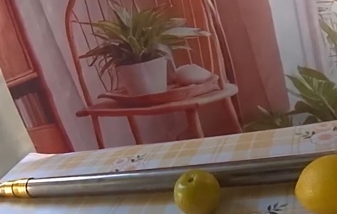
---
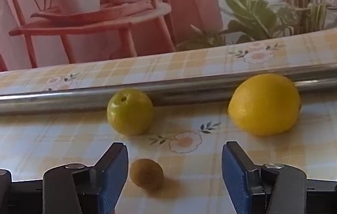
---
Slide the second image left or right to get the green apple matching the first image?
Right.
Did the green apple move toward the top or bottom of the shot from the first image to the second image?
Top.
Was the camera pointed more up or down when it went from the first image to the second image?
Down.
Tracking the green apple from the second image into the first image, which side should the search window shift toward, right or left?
Right.
